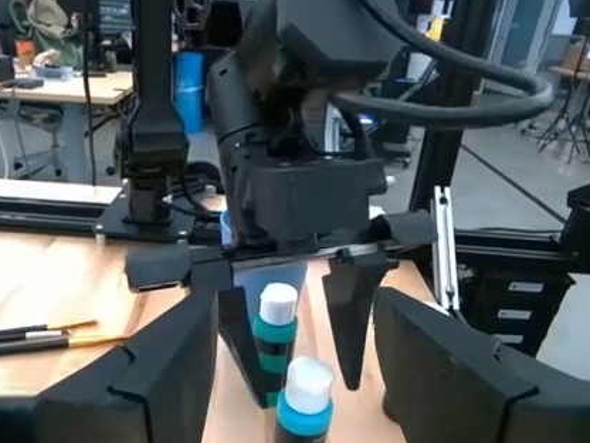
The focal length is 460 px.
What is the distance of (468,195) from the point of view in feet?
11.41

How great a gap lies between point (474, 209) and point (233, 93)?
127.05 inches

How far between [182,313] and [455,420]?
5.1 centimetres

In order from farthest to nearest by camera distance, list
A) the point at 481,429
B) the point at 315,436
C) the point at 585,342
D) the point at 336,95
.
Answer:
1. the point at 585,342
2. the point at 315,436
3. the point at 336,95
4. the point at 481,429

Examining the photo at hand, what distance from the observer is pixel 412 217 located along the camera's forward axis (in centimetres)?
27.8

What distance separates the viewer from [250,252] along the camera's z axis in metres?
0.26

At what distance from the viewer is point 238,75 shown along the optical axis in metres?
0.26

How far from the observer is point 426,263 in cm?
60.6

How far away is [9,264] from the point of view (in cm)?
50.7

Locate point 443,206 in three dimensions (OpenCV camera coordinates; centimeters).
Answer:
(18.0, -1.8, 58.0)

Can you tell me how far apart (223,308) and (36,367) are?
240 millimetres

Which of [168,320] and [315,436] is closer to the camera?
[168,320]

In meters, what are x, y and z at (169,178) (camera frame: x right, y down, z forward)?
(-0.164, -0.056, 0.586)

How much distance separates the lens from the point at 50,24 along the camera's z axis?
8.500ft

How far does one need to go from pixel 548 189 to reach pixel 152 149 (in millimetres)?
3933

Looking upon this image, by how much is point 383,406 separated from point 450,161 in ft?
1.05

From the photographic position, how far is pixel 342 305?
0.909 feet

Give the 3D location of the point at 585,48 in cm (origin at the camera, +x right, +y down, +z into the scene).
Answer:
(283.1, -169.0, 475.7)

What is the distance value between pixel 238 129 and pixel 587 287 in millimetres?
2597

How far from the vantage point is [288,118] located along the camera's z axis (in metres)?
0.26

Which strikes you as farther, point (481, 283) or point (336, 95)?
point (481, 283)

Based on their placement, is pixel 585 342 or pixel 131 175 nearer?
pixel 131 175

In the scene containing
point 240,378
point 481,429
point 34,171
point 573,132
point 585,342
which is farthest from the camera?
point 573,132
